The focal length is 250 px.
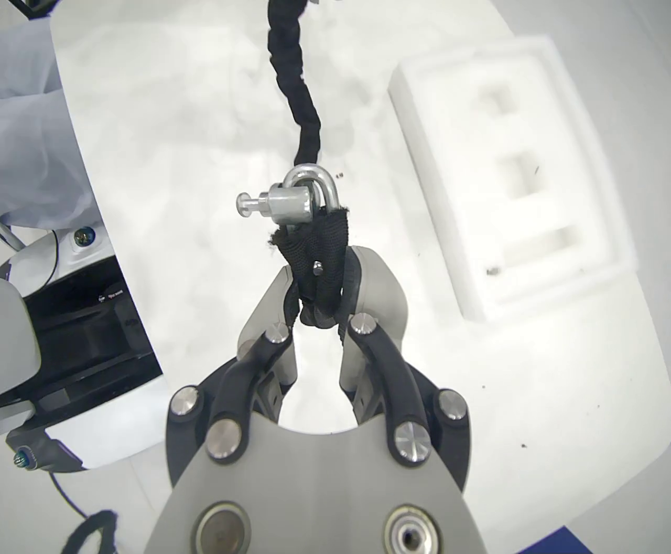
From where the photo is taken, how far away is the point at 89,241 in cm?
54.3

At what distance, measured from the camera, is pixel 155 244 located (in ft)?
0.993

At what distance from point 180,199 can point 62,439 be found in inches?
26.95

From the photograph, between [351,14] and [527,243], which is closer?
[527,243]

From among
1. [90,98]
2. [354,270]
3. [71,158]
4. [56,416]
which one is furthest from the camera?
[56,416]

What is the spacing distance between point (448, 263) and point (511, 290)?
0.247 ft

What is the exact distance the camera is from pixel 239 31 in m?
0.320

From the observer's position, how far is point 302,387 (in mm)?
294

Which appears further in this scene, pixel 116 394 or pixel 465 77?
pixel 116 394

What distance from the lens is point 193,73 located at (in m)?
0.316

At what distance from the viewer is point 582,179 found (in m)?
0.275

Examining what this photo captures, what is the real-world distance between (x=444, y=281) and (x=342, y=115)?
0.244 meters

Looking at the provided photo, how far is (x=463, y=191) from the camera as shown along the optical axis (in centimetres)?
27.7

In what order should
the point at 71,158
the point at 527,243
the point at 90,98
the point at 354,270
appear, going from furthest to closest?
the point at 71,158, the point at 90,98, the point at 527,243, the point at 354,270

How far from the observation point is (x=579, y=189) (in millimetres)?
276

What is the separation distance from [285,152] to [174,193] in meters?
0.145

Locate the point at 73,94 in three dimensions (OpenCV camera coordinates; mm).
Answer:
(-342, -233, 315)

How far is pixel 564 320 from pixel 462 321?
13.8cm

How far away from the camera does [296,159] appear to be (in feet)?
1.005

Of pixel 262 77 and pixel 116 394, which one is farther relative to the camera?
pixel 116 394

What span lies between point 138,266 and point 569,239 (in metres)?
0.522

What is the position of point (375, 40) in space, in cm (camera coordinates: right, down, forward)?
(6.9, -29.6, 31.7)

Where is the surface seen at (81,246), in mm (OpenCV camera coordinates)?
(-543, -40, 542)
